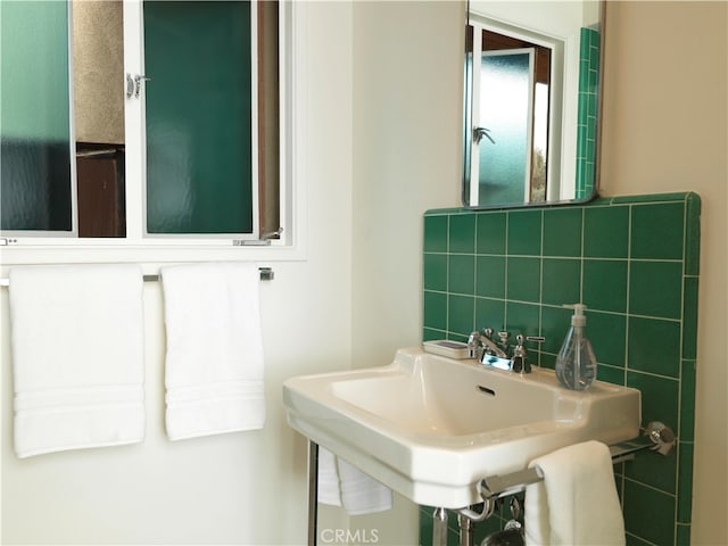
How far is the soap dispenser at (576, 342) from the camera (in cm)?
115.0
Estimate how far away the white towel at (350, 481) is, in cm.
161.1
